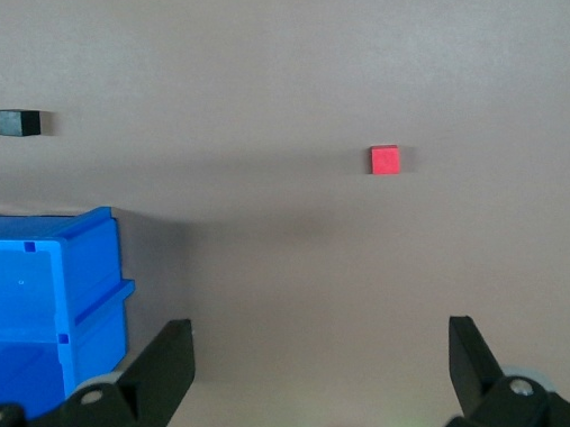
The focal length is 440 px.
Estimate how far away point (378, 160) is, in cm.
58.6
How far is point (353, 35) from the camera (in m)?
0.586
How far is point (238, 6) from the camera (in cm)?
58.6
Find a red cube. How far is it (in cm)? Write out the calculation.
Location: (386, 156)
Opposite edges: (385, 145), (385, 174)
Apparent size = 174 − 145 = 29 px
Physical size ≈ 3.9 cm
Depth = focal length × physical size ÷ apparent size = 440 × 3.9 ÷ 29 = 59.2 cm
